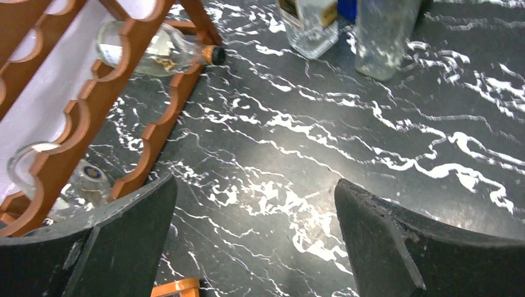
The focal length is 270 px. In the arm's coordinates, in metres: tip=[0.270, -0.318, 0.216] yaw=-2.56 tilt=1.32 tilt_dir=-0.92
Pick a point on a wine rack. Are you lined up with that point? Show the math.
Wine rack: pixel (22, 15)
Where the gripper would land, going straight down: (301, 232)
Gap right in the picture ≈ -0.204 m
Gap up in the picture ≈ 0.162 m
Picture right, in the arm's axes = (cos(yaw), sin(yaw)) = (cos(-2.56), sin(-2.56)) = (-0.836, -0.549)
Picture up, in the arm's axes = (-sin(yaw), cos(yaw)) = (0.549, -0.836)
Move = gap right * picture right + gap up * picture up = -0.204 * (-0.836, -0.549) + 0.162 * (0.549, -0.836) = (0.259, -0.023) m
New position = tip + move = (0.270, -0.318) + (0.259, -0.023) = (0.529, -0.341) m
Distance to move = sqrt(0.259^2 + (-0.023)^2) = 0.260 m
Lined up (within 0.02 m)? 0.260 >= 0.02, so no
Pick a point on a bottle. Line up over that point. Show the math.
Bottle: pixel (309, 15)
Where the gripper would land, going straight down: (301, 232)
Gap right in the picture ≈ 0.040 m
Gap up in the picture ≈ 0.260 m
Picture right, in the arm's axes = (cos(yaw), sin(yaw)) = (cos(-2.56), sin(-2.56)) = (-0.836, -0.549)
Picture up, in the arm's axes = (-sin(yaw), cos(yaw)) = (0.549, -0.836)
Move = gap right * picture right + gap up * picture up = 0.040 * (-0.836, -0.549) + 0.260 * (0.549, -0.836) = (0.109, -0.239) m
New position = tip + move = (0.270, -0.318) + (0.109, -0.239) = (0.379, -0.557) m
Distance to move = sqrt(0.109^2 + (-0.239)^2) = 0.263 m
Already lined up (within 0.02 m)? 0.263 >= 0.02, so no
